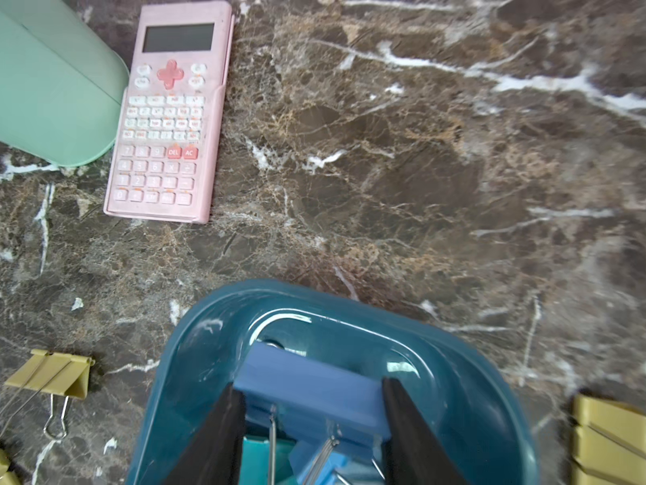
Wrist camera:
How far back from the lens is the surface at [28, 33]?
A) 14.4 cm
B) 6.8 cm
A
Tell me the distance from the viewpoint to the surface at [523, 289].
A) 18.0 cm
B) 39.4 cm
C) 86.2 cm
A
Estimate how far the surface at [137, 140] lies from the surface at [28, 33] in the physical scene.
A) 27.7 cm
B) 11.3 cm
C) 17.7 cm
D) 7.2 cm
D
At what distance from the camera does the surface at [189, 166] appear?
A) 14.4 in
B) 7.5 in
B
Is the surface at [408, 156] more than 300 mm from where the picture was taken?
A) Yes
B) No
B
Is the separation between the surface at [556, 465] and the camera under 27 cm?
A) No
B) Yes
B
